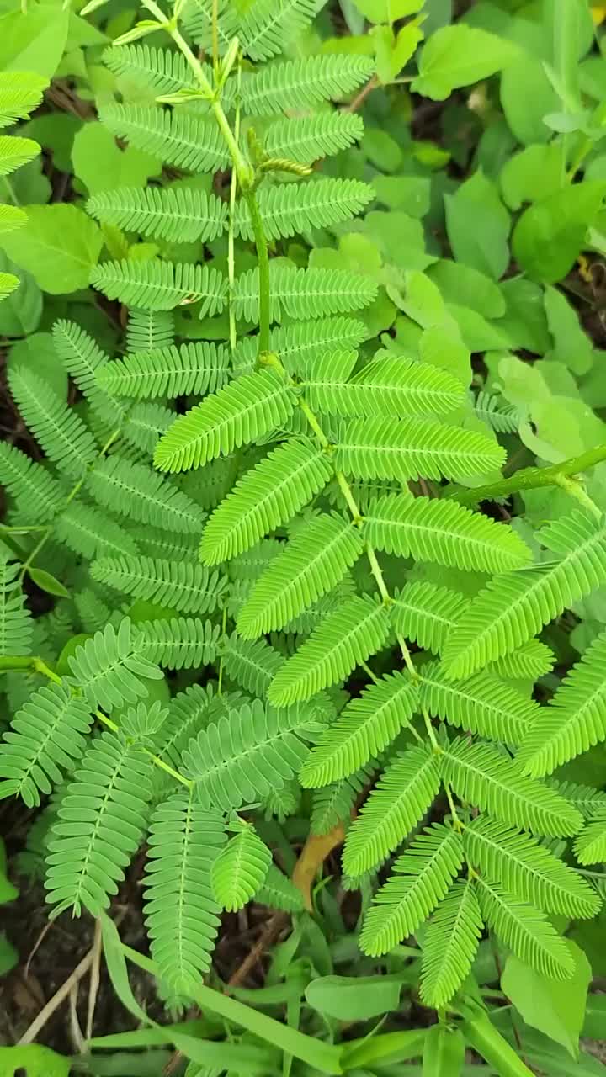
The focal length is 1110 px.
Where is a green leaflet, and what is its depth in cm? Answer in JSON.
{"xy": [181, 889], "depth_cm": 26.3}
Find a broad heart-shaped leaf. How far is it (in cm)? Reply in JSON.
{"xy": [550, 997], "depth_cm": 30.6}
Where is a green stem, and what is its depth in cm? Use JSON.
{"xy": [232, 224], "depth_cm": 32.3}
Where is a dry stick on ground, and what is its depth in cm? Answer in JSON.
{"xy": [61, 993], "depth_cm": 34.7}
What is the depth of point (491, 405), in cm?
34.7
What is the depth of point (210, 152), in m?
0.320
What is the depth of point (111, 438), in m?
0.328
